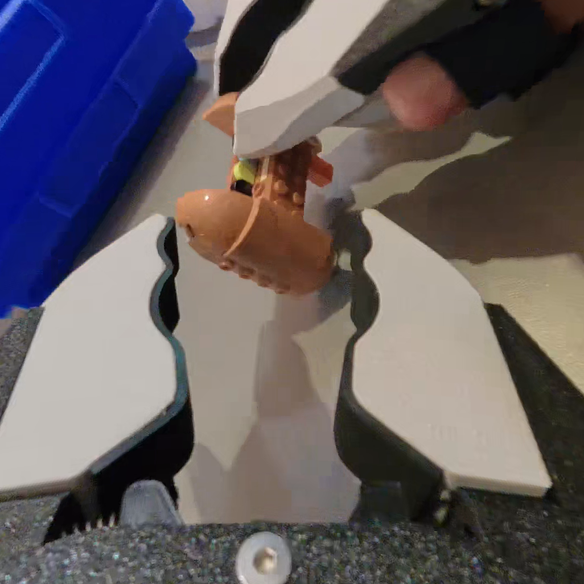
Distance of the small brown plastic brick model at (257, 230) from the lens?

The depth is 0.137 m.

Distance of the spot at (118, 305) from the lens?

The depth is 0.090 m.

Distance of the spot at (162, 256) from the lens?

The depth is 0.104 m.

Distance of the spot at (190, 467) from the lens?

The depth is 0.177 m.

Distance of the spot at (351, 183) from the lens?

The depth is 0.190 m.

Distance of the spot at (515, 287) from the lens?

The depth is 0.145 m.

